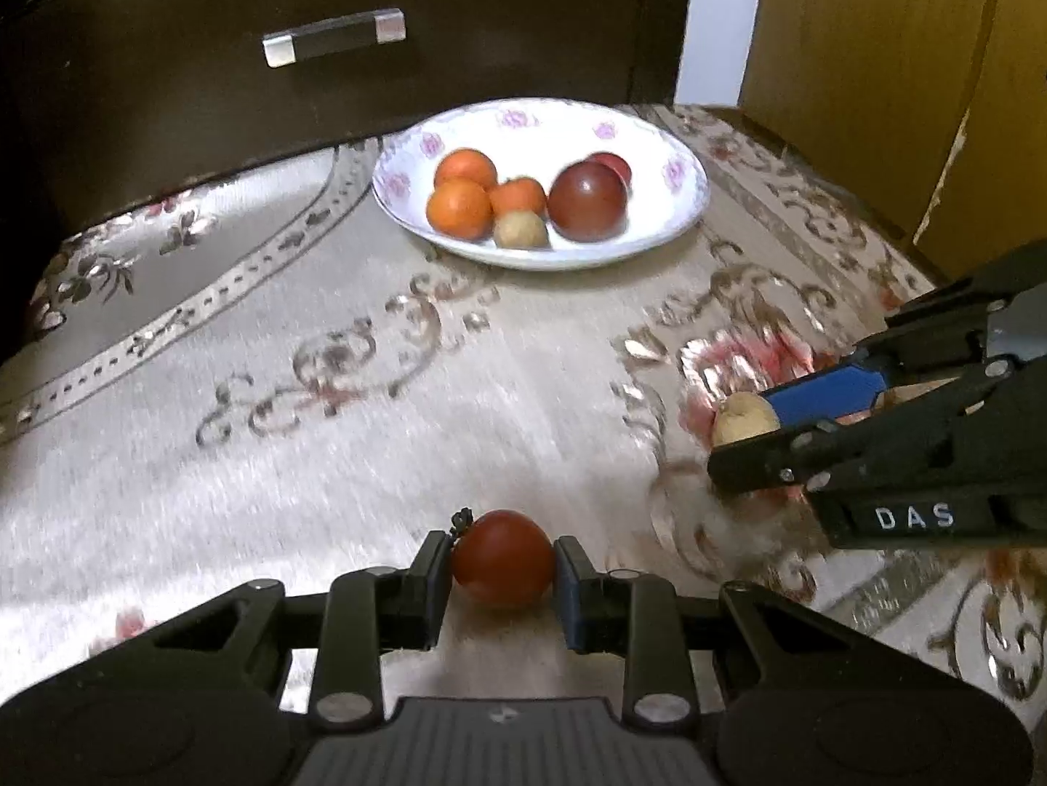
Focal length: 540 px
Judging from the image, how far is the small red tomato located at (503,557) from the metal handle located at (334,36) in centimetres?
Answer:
Roughly 31.4 centimetres.
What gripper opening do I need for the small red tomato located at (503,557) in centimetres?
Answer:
Roughly 2.9 centimetres.
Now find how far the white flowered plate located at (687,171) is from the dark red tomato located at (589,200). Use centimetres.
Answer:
Roughly 7.8 centimetres.
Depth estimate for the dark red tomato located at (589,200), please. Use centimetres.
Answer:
Roughly 23.9 centimetres.
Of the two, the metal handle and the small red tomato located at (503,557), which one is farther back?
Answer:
The metal handle.
